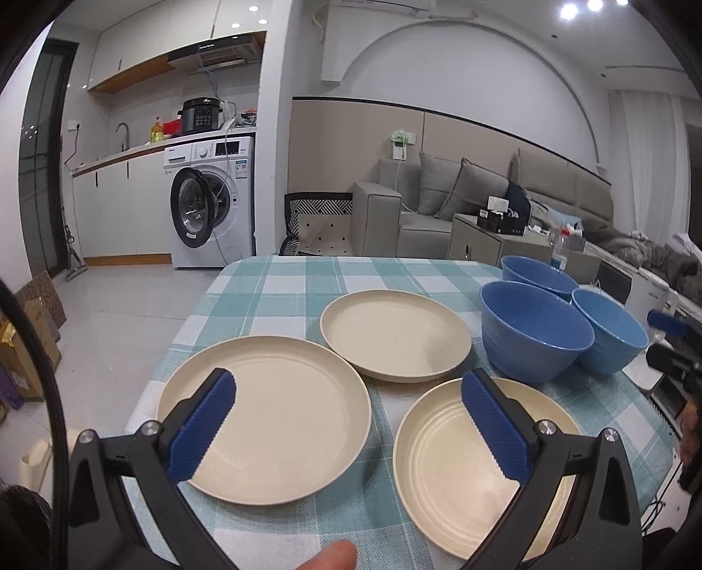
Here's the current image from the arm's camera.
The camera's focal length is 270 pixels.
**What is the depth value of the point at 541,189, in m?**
Depth: 1.907 m.

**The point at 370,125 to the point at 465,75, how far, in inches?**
Estimated: 41.2 in.

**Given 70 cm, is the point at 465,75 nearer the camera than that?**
No

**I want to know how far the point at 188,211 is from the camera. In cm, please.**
It's about 138.2 cm away.

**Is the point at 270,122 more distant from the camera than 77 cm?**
Yes

